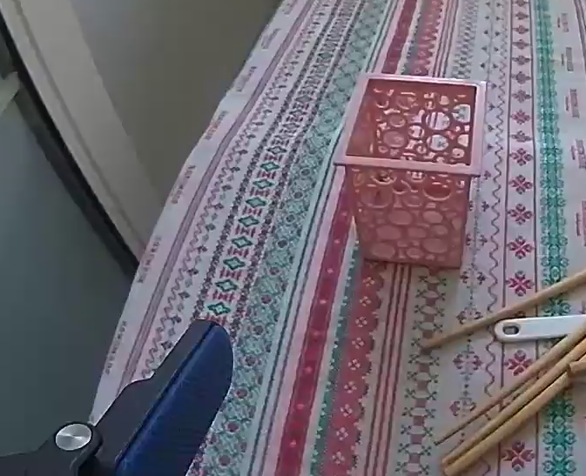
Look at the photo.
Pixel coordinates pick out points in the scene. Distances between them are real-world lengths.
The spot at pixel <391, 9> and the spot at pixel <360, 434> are 0.449 meters apart.
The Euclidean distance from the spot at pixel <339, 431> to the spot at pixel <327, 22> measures 0.428 meters.
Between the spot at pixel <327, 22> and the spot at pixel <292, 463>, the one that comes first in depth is the spot at pixel <292, 463>.
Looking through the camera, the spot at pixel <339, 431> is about 0.294 meters away.
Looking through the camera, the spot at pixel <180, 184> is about 0.429 meters away.
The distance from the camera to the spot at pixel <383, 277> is 0.348 meters.
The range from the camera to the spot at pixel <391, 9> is 0.546 meters.
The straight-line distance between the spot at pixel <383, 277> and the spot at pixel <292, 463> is 0.135 meters.
